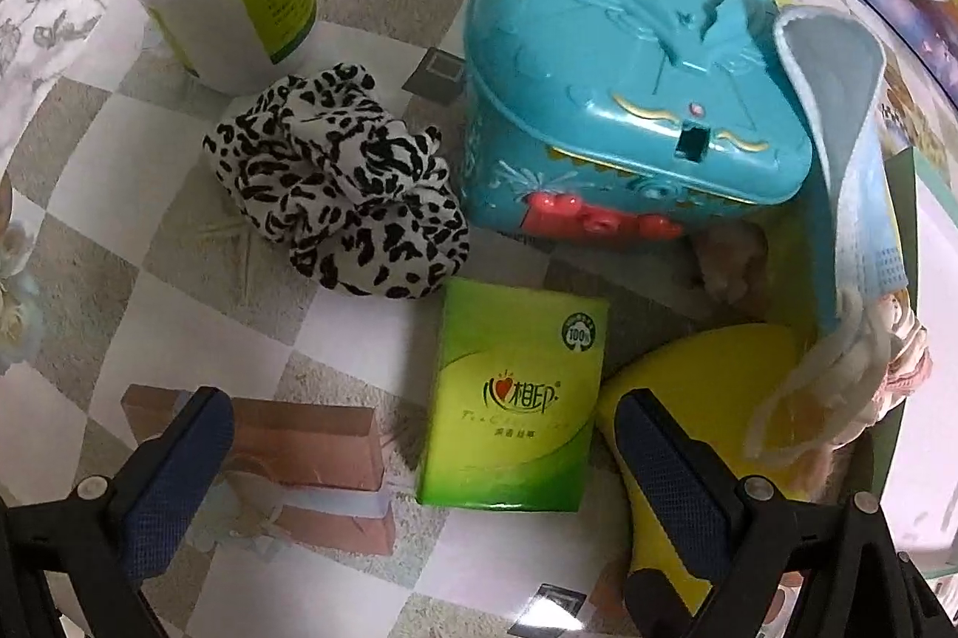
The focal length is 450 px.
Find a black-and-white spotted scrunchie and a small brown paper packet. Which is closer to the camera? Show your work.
Black-and-white spotted scrunchie: at (341, 183), depth ≈ 11.2 cm
Small brown paper packet: at (312, 464), depth ≈ 13.3 cm
Depths: 11.2 < 13.3
Closer to the camera: black-and-white spotted scrunchie
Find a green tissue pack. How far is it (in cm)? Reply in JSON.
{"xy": [515, 397], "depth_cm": 11.5}
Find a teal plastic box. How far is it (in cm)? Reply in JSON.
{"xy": [615, 50], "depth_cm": 6.8}
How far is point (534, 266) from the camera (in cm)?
14.8
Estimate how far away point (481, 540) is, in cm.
12.8
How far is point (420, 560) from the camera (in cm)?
12.6
